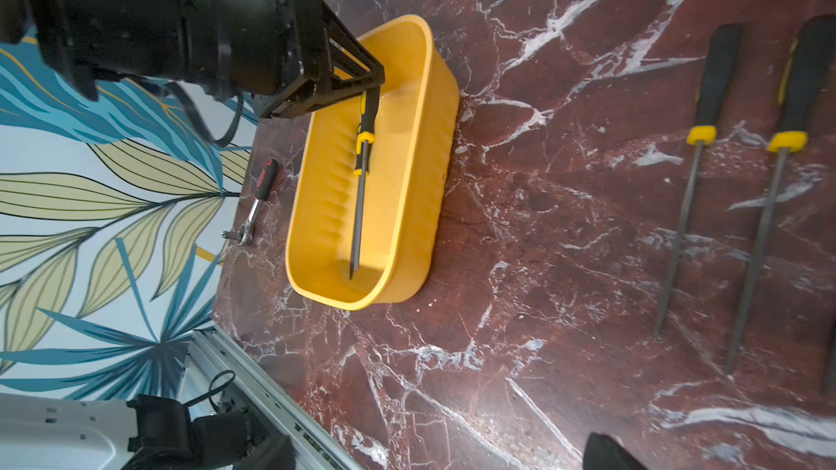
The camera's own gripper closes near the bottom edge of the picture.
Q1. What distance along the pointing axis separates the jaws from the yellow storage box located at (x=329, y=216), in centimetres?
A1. ~29.1 cm

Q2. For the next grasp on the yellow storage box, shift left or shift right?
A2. left

